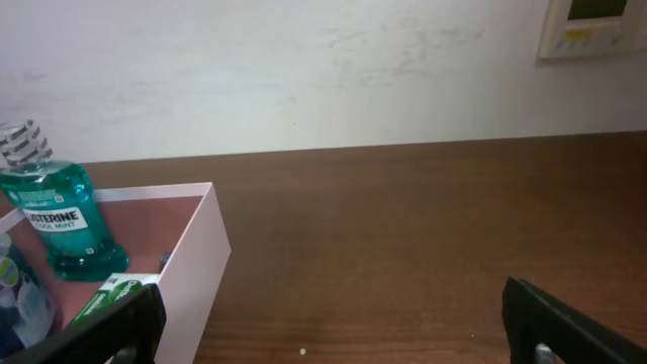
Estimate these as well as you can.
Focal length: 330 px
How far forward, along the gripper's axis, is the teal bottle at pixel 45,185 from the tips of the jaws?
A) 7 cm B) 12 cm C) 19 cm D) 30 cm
C)
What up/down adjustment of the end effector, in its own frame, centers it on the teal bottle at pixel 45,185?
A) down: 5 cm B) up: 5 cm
A)
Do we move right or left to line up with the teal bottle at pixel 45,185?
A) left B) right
A)
